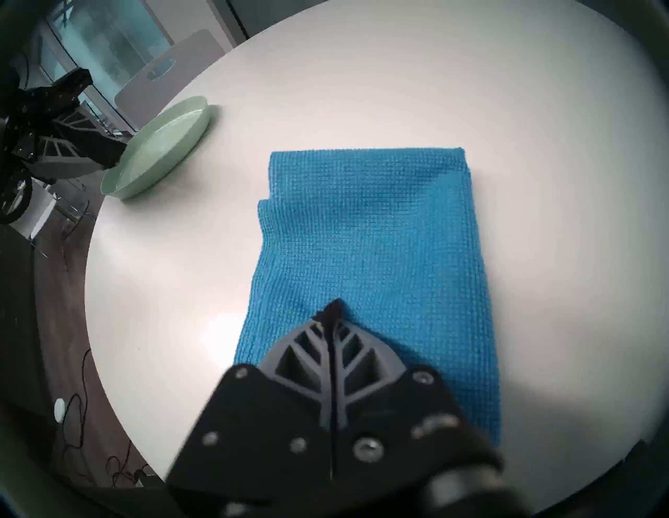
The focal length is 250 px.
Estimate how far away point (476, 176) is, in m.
0.140
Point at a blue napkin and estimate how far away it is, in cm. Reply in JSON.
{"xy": [372, 229], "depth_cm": 13.1}
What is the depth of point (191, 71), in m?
0.826
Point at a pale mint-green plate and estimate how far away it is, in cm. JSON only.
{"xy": [161, 144], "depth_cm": 32.8}
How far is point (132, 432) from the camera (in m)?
0.126
